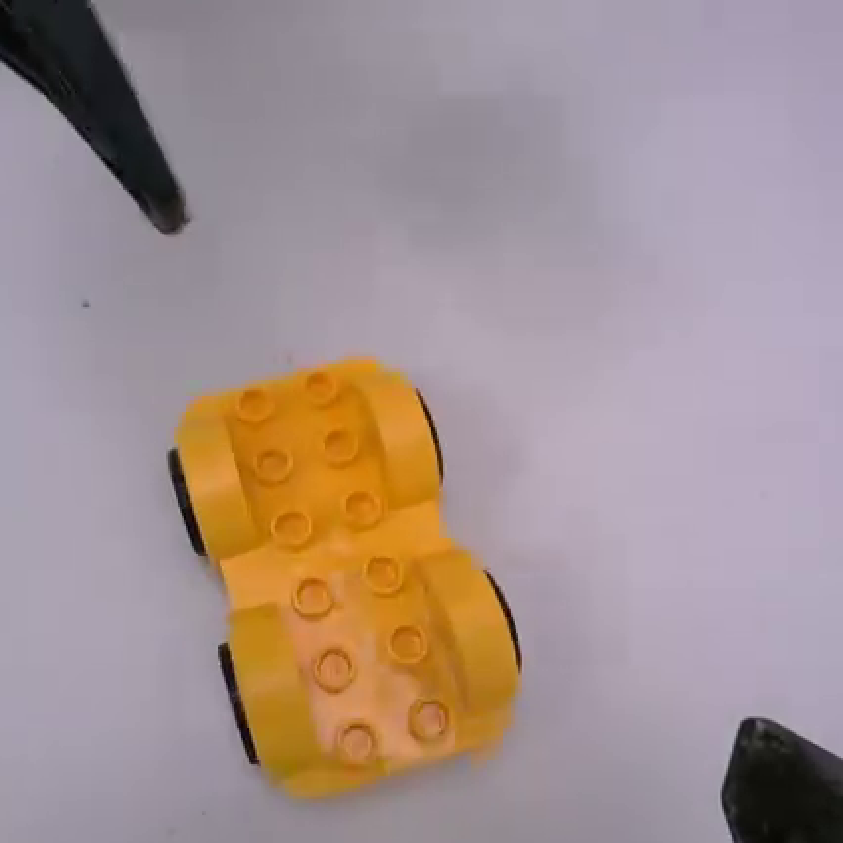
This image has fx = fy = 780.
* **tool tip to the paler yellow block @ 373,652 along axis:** 6.4 cm
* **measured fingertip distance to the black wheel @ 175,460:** 10.3 cm
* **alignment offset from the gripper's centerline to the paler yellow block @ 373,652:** right 0.5 cm / down 3.2 cm
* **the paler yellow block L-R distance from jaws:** right 0.5 cm
